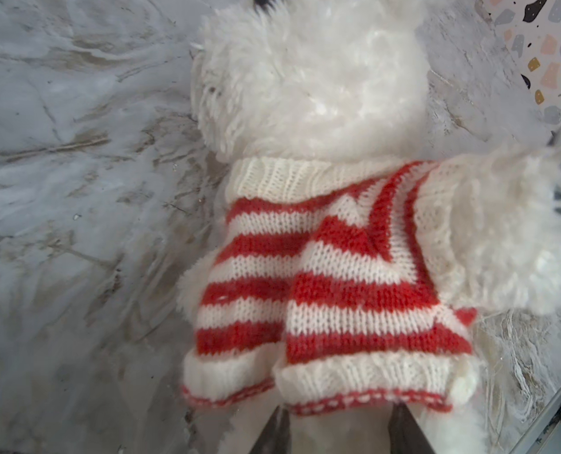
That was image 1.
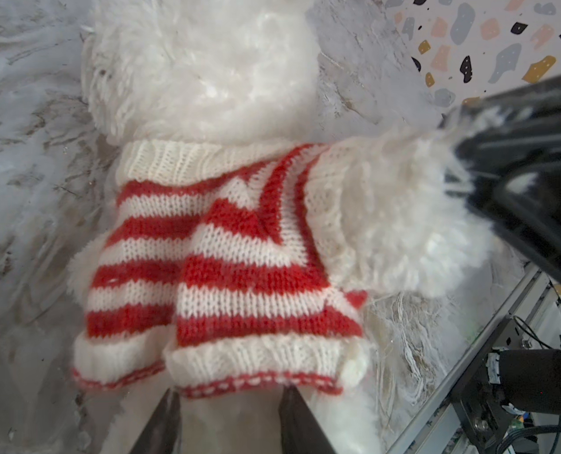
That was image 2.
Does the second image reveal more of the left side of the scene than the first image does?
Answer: No
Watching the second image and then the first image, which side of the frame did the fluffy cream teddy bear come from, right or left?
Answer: Left
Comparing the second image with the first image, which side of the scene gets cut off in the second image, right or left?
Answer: Left
